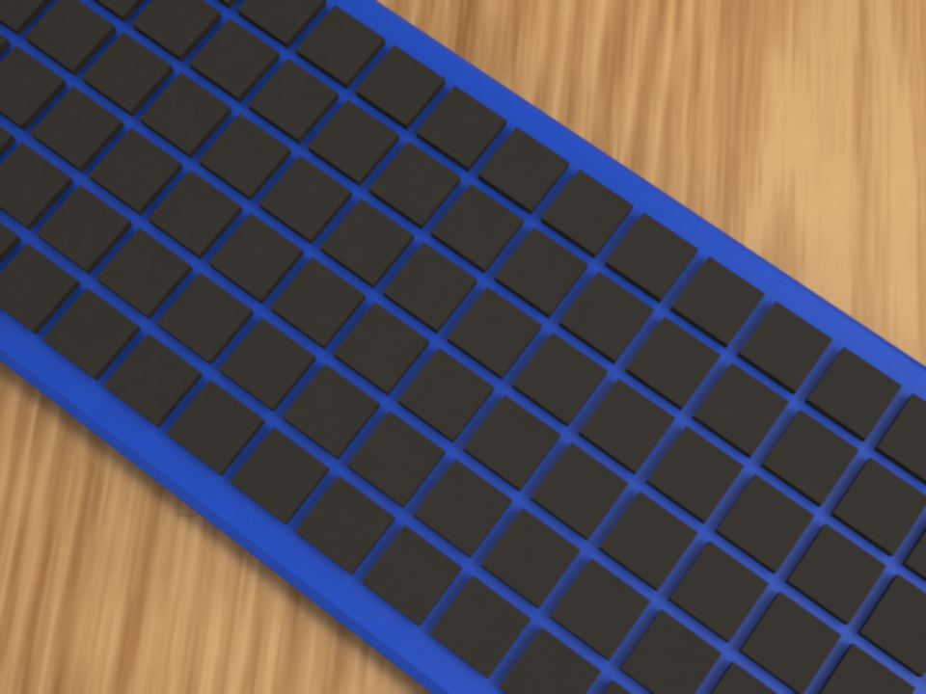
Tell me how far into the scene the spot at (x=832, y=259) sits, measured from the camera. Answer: approximately 34.5cm
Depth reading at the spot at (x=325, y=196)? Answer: approximately 33.1cm
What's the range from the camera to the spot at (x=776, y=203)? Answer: approximately 34.9cm
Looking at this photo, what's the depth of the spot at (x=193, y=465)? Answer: approximately 31.5cm
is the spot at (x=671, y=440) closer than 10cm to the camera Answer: no
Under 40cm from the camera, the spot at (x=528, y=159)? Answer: yes
